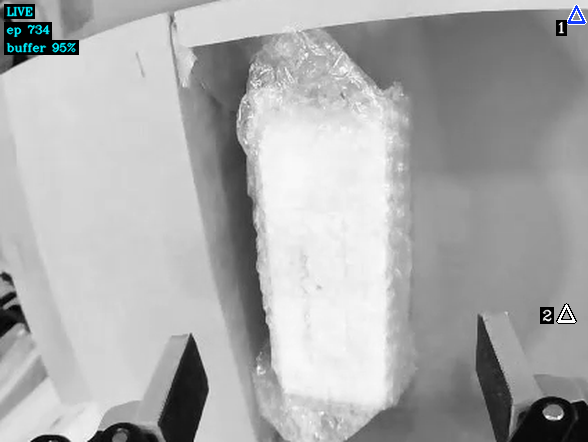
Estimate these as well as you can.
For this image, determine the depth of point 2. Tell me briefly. Looks like 25.0 cm.
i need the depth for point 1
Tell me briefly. 19.6 cm.
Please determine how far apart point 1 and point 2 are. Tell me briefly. Approximately 16.1 cm.
